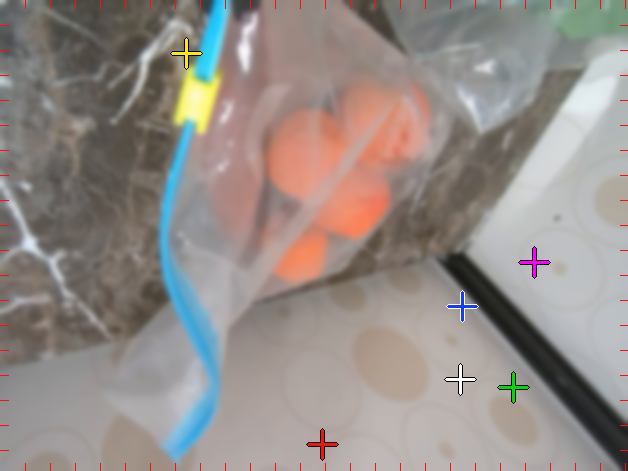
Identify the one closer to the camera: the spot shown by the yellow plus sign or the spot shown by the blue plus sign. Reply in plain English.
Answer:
Looks like the spot shown by the yellow plus sign.
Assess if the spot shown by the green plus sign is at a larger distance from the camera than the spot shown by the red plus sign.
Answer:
yes
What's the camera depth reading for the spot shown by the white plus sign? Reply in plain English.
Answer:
I'd say 0.601 m.
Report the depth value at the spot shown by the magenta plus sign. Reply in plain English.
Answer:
The spot shown by the magenta plus sign sits about 0.651 m away.
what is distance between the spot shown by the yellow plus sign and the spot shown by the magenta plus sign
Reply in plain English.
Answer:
About 0.580 m, straight-line.
